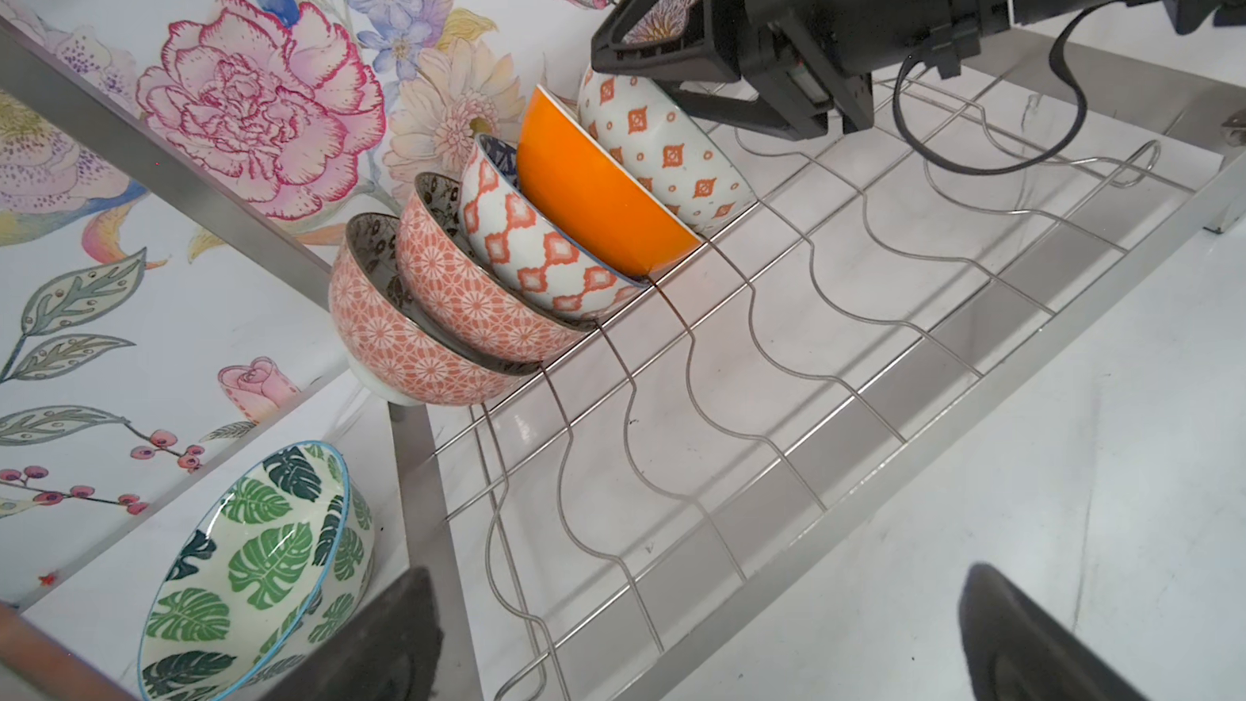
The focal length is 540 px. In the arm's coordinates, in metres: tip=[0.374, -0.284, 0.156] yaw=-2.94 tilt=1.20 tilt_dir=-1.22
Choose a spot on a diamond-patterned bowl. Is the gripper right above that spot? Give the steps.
Diamond-patterned bowl: pixel (673, 151)
Spot straight below the gripper: (838, 695)
Gap right in the picture ≈ -0.026 m
Gap up in the picture ≈ 0.182 m
Picture right, in the arm's axes = (cos(yaw), sin(yaw)) = (cos(-2.94), sin(-2.94)) = (-0.980, -0.200)
Picture up, in the arm's axes = (-sin(yaw), cos(yaw)) = (0.200, -0.980)
Move = gap right * picture right + gap up * picture up = -0.026 * (-0.980, -0.200) + 0.182 * (0.200, -0.980) = (0.062, -0.173) m
Goal = tip + move = (0.374, -0.284) + (0.062, -0.173) = (0.436, -0.457) m
Distance to move = sqrt(0.062^2 + (-0.173)^2) = 0.184 m
Lined up (within 0.02 m)? 0.184 >= 0.02, so no
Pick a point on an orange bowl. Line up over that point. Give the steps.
Orange bowl: pixel (597, 193)
Spot straight below the gripper: (838, 695)
Gap right in the picture ≈ -0.060 m
Gap up in the picture ≈ 0.164 m
Picture right, in the arm's axes = (cos(yaw), sin(yaw)) = (cos(-2.94), sin(-2.94)) = (-0.980, -0.200)
Picture up, in the arm's axes = (-sin(yaw), cos(yaw)) = (0.200, -0.980)
Move = gap right * picture right + gap up * picture up = -0.060 * (-0.980, -0.200) + 0.164 * (0.200, -0.980) = (0.092, -0.149) m
Goal = tip + move = (0.374, -0.284) + (0.092, -0.149) = (0.466, -0.433) m
Distance to move = sqrt(0.092^2 + (-0.149)^2) = 0.175 m
Lined up to begin with (within 0.02 m)? 0.175 >= 0.02, so no
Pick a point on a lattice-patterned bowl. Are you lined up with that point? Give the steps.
Lattice-patterned bowl: pixel (531, 245)
Spot straight below the gripper: (838, 695)
Gap right in the picture ≈ -0.093 m
Gap up in the picture ≈ 0.146 m
Picture right, in the arm's axes = (cos(yaw), sin(yaw)) = (cos(-2.94), sin(-2.94)) = (-0.980, -0.200)
Picture up, in the arm's axes = (-sin(yaw), cos(yaw)) = (0.200, -0.980)
Move = gap right * picture right + gap up * picture up = -0.093 * (-0.980, -0.200) + 0.146 * (0.200, -0.980) = (0.120, -0.124) m
Goal = tip + move = (0.374, -0.284) + (0.120, -0.124) = (0.494, -0.408) m
Distance to move = sqrt(0.120^2 + (-0.124)^2) = 0.173 m
Lined up (within 0.02 m)? 0.173 >= 0.02, so no
